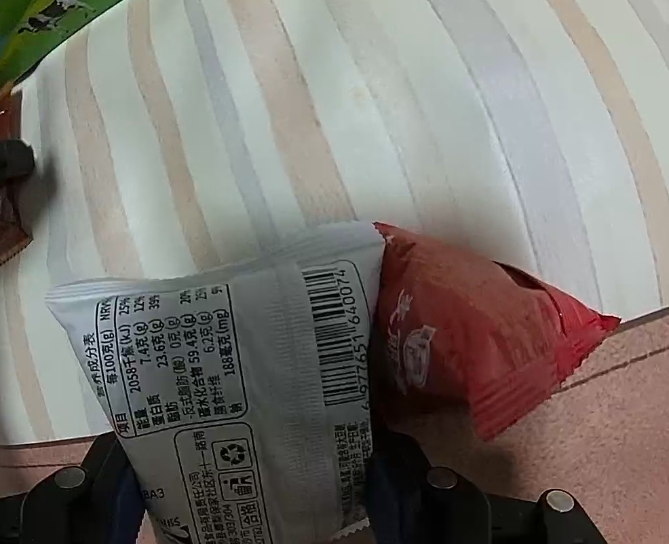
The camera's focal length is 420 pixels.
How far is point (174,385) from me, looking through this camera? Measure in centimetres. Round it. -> Approximately 8 centimetres
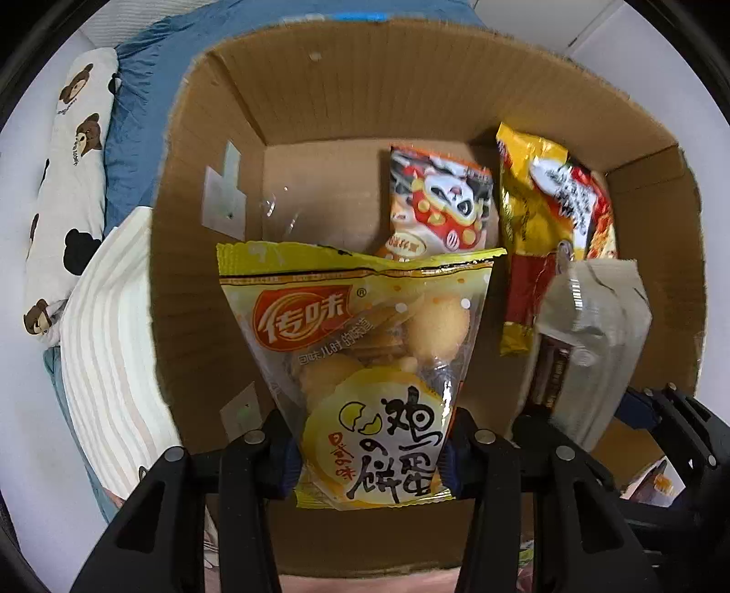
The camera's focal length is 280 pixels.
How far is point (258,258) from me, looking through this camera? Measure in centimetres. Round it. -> Approximately 6 centimetres
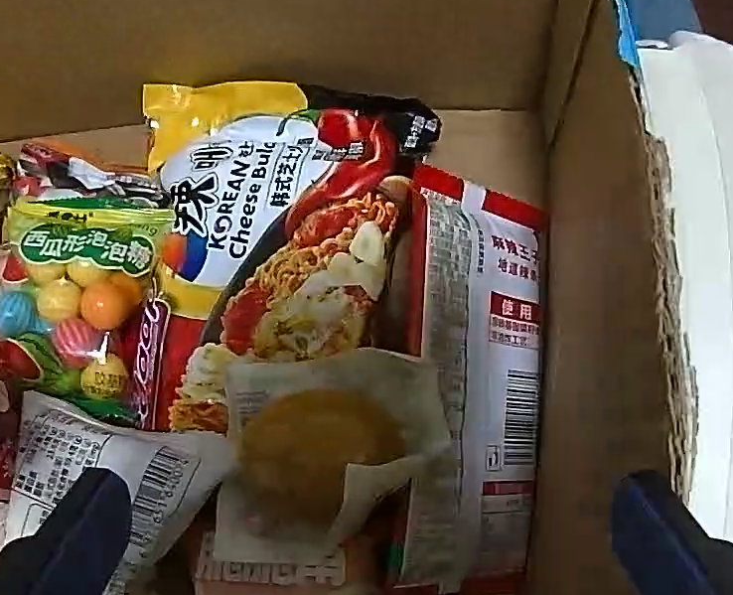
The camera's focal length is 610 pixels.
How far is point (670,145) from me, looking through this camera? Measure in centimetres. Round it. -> Approximately 21 centimetres
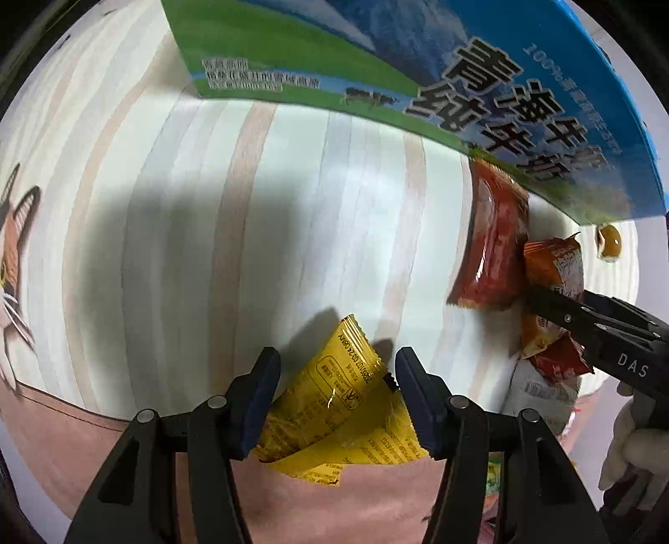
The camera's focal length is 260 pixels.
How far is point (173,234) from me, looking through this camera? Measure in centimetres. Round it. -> Approximately 11 centimetres
